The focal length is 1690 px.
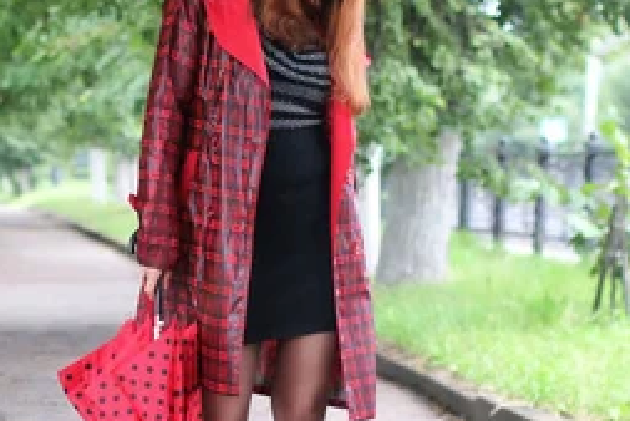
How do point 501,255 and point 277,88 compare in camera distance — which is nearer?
point 277,88

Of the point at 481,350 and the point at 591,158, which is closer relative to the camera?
the point at 481,350

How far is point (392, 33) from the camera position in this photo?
1298 cm

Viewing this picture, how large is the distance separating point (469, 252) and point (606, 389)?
12849mm

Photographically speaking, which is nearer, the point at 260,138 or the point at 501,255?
the point at 260,138

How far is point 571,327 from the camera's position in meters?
11.5

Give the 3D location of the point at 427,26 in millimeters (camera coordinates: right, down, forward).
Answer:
(902, -1492, 13941)

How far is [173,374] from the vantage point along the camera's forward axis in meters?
4.17

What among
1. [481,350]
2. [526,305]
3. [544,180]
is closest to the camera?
[481,350]

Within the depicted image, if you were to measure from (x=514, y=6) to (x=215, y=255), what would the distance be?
35.7ft

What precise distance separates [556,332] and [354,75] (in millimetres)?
7277

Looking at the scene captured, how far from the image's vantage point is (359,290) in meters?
4.27

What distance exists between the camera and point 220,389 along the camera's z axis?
164 inches

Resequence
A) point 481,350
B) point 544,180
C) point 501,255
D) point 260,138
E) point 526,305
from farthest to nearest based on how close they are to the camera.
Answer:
point 501,255 → point 544,180 → point 526,305 → point 481,350 → point 260,138

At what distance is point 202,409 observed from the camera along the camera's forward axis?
169 inches

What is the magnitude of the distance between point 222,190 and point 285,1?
0.51m

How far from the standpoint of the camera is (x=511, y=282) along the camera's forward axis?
15340 mm

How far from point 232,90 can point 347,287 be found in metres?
0.57

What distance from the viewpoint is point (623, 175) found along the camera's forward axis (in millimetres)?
11929

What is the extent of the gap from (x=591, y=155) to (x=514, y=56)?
8.01 metres

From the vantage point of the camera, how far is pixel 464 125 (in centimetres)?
1381

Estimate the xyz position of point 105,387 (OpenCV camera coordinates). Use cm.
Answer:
(-51, 44, 413)

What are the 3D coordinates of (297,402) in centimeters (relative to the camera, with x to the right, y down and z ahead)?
(-4, 48, 425)
